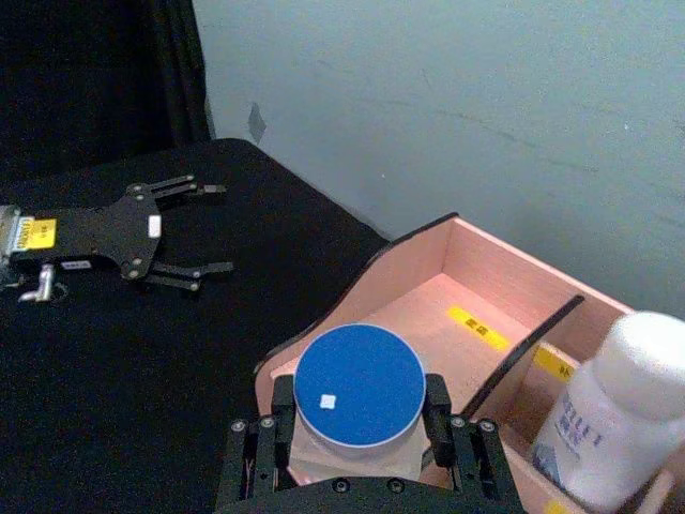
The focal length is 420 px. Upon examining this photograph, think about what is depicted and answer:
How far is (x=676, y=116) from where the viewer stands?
26.1cm

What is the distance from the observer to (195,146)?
781mm

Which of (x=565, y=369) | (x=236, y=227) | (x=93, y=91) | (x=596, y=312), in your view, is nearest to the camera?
(x=565, y=369)

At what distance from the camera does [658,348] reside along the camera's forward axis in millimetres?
153

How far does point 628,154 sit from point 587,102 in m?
0.047

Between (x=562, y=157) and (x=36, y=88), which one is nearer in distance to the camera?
(x=562, y=157)

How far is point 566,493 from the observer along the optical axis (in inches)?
7.82

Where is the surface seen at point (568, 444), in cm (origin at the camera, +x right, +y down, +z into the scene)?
(10.2, 8.4, 18.7)

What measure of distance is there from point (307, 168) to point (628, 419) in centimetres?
56.2

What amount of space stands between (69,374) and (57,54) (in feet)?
1.960

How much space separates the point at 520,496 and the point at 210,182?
596 millimetres

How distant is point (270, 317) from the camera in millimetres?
431

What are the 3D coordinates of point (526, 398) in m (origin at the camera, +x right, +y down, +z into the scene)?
(0.119, 0.090, 0.267)

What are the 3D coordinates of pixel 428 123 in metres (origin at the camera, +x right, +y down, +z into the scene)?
(0.090, -0.136, 0.429)

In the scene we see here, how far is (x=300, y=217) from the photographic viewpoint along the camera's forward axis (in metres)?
0.585

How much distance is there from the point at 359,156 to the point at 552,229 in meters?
0.265

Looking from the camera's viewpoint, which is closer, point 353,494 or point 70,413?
point 353,494

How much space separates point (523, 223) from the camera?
0.379 m

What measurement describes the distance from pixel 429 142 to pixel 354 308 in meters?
0.222

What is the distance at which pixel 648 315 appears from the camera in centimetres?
16.7

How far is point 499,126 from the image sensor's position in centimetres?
36.4

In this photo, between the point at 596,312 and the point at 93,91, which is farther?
the point at 93,91

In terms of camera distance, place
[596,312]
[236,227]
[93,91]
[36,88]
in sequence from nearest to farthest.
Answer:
[596,312]
[236,227]
[36,88]
[93,91]
